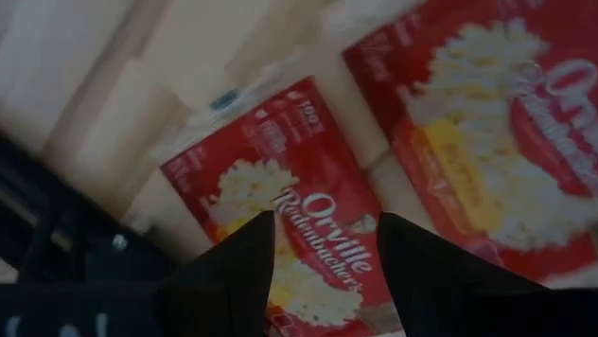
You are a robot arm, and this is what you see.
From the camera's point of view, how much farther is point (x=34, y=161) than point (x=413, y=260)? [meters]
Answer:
0.119 m
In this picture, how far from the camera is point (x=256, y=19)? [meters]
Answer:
0.151 m
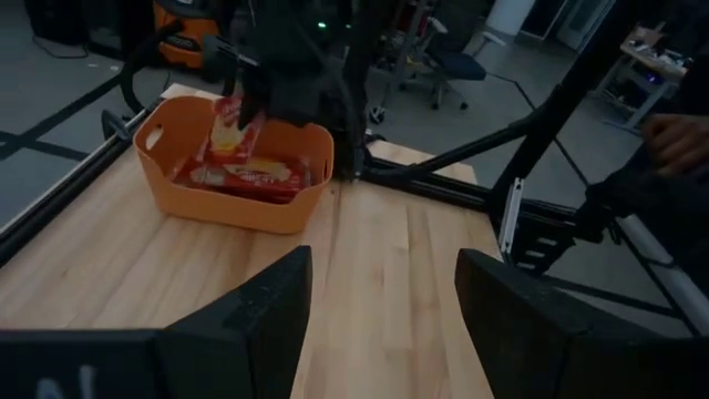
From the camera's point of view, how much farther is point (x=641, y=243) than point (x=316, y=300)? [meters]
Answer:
2.199 m
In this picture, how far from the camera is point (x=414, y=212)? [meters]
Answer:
0.722 m
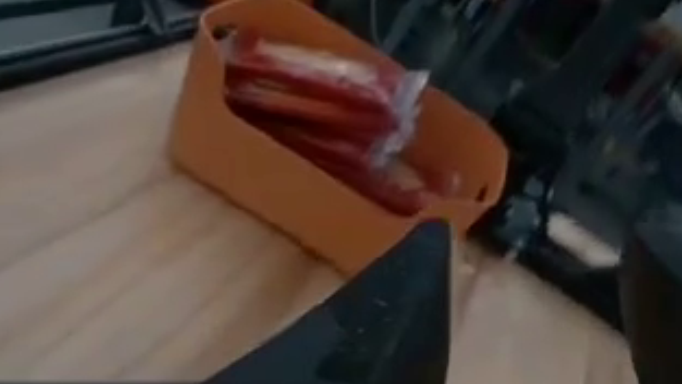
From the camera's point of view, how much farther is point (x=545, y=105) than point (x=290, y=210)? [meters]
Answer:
0.127 m
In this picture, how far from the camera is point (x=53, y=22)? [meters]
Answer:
2.410 m
